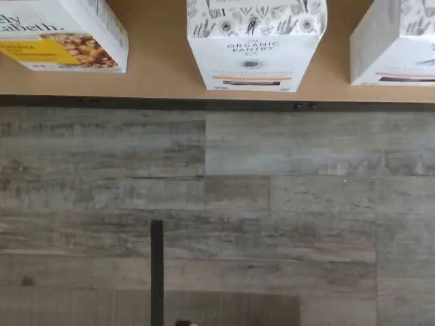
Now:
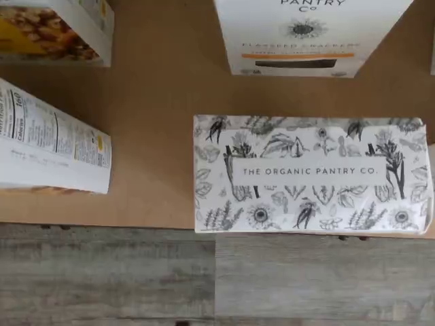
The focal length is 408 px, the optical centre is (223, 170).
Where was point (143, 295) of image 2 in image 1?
[151, 161]
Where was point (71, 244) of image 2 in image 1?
[96, 124]
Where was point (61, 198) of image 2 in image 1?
[92, 76]
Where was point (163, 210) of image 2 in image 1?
[166, 85]
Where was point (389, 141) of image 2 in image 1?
out of view
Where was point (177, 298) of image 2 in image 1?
[177, 163]
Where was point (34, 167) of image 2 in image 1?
[86, 15]
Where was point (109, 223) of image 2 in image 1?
[127, 94]
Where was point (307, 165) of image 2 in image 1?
out of view
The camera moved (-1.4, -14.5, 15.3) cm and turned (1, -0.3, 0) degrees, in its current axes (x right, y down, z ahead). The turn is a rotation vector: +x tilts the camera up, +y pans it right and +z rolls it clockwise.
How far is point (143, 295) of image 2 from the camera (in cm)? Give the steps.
Same point in image 1: (151, 161)
Lens distortion: small
Corrected for the turn = (151, 161) rotated by (-1, 0.3, 0) degrees = (153, 168)
Parallax in y = 168 - 295 = -127 px
Pixels from centre = 168 - 170 = -2 px
Depth = (focal length * move down - pixels from centre * move ahead) / parallax = (408 * (-14.5) - (-2) * 15.3) / (-127) = (-5916 - (-30.6)) / (-127) = -5885.4 / (-127) = 46.3 cm
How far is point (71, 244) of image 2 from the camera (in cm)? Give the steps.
Same point in image 1: (96, 124)
Lens distortion: small
Corrected for the turn = (96, 124) rotated by (-1, 0.3, 0) degrees = (99, 131)
Parallax in y = 131 - 244 = -113 px
Pixels from centre = 131 - 170 = -39 px
Depth = (focal length * move down - pixels from centre * move ahead) / parallax = (408 * (-14.5) - (-39) * 15.3) / (-113) = (-5916 - (-596.7)) / (-113) = -5319.3 / (-113) = 47.1 cm
